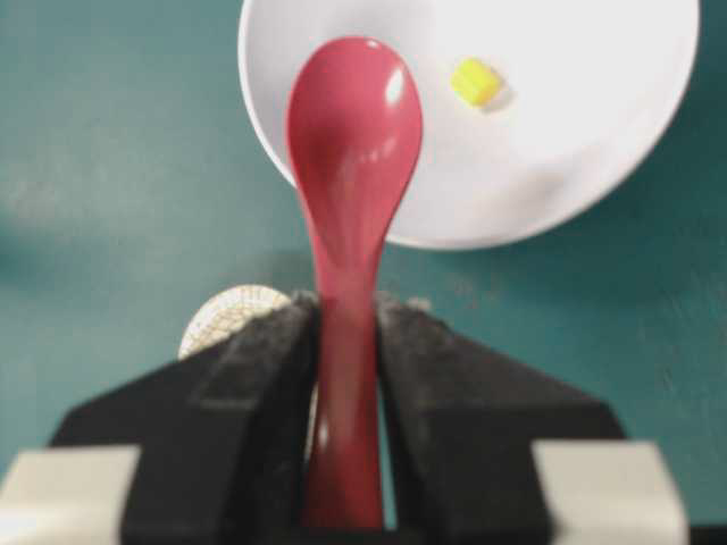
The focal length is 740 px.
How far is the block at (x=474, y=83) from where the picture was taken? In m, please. ~0.277 m.
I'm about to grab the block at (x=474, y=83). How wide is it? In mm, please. ~18 mm.
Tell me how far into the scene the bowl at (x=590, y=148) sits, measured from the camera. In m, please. ~0.258 m.
